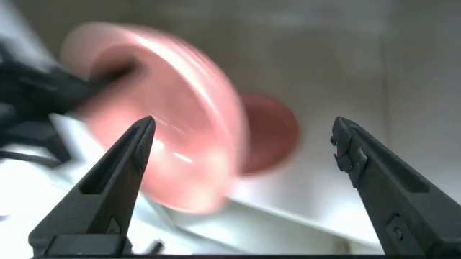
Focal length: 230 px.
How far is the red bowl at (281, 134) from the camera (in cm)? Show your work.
Real size ~ 7.7 cm
Edge pixels: (250, 134), (300, 134)
Apparent size = 300 - 250 = 50 px
Distance from the camera = focal length * real size / apparent size = 230 * 7.7 / 50 = 35.4 cm
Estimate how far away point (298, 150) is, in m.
0.34
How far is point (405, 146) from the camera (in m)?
0.32
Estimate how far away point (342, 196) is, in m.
0.30
